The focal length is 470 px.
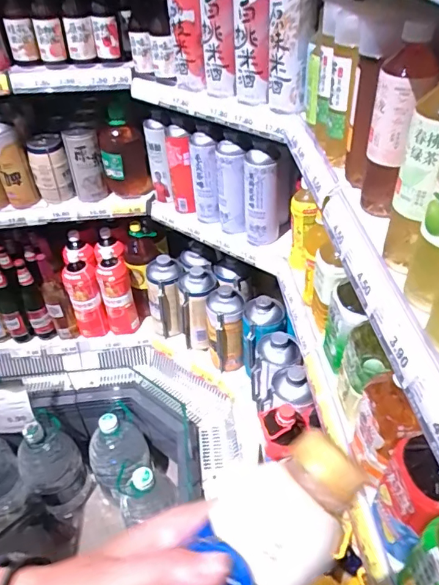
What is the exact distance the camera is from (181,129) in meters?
1.106

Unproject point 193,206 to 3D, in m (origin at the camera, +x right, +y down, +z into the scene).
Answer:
(-0.067, -0.223, 1.217)

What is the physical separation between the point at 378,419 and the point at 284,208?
0.652m

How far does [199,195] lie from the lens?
1.158 metres

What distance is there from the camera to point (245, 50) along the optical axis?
85.4cm

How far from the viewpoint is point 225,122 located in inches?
38.02

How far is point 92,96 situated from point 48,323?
0.708 meters

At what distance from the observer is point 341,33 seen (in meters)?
0.589

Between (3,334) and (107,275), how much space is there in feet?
1.477

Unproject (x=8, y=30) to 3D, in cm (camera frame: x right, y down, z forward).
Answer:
(-44.9, -55.7, 99.5)

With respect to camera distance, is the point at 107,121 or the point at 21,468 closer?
the point at 107,121

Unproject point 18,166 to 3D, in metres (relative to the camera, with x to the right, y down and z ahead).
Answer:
(-0.523, -0.327, 1.213)

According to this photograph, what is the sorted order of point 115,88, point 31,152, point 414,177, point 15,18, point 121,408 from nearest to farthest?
point 414,177 < point 15,18 < point 115,88 < point 31,152 < point 121,408

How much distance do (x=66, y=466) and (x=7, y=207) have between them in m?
0.821

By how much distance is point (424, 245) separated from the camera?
438mm

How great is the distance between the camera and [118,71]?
3.502 feet

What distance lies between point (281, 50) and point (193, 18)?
224 mm

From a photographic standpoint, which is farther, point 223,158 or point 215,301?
point 215,301

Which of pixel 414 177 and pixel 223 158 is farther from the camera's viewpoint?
pixel 223 158

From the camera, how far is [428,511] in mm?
493

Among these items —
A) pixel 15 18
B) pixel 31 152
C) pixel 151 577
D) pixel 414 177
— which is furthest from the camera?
pixel 31 152

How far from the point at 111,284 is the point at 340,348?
0.813 meters

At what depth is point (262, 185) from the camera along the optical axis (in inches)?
39.89
